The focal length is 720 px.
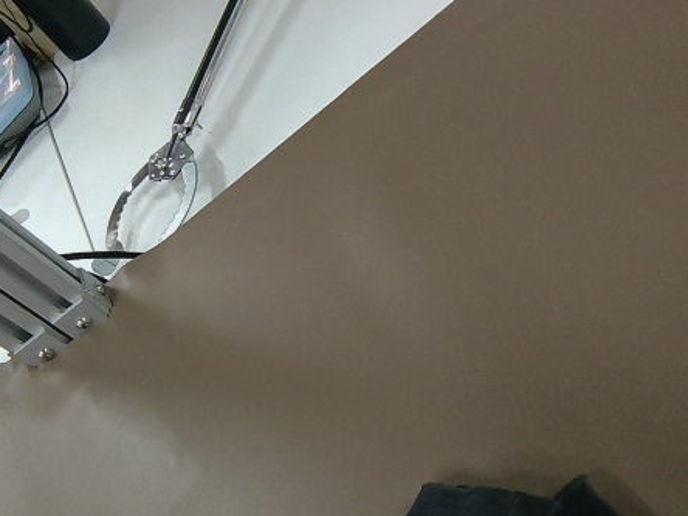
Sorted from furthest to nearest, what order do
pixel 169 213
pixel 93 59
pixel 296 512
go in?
pixel 93 59 > pixel 169 213 > pixel 296 512

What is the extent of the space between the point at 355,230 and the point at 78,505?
0.710ft

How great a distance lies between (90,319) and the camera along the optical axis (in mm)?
446

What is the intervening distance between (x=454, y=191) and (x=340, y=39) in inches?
12.37

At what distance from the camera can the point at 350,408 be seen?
0.341 m

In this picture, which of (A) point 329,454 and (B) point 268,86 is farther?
(B) point 268,86

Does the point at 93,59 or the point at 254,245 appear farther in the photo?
the point at 93,59

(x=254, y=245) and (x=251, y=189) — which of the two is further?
(x=251, y=189)

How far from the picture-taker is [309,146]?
1.512 feet

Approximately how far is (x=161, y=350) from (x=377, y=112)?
197 mm

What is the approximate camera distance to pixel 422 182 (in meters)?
0.402

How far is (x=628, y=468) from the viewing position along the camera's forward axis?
27.2 cm

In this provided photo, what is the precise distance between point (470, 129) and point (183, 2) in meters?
0.542

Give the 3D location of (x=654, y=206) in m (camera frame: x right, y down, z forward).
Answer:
(0.137, -0.023, 0.330)

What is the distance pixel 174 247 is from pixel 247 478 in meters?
0.177

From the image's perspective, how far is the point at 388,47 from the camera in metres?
0.611

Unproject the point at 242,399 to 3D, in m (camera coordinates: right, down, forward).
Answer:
(-0.053, 0.074, 0.372)

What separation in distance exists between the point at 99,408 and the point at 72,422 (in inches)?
0.84

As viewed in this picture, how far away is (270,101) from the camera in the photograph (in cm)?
64.8

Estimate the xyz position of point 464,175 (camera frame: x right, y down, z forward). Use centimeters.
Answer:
(6.4, -4.4, 39.1)

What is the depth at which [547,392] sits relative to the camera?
30.3 cm

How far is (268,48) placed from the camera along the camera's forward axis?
27.40 inches

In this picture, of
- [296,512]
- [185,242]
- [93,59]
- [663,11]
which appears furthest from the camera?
[93,59]
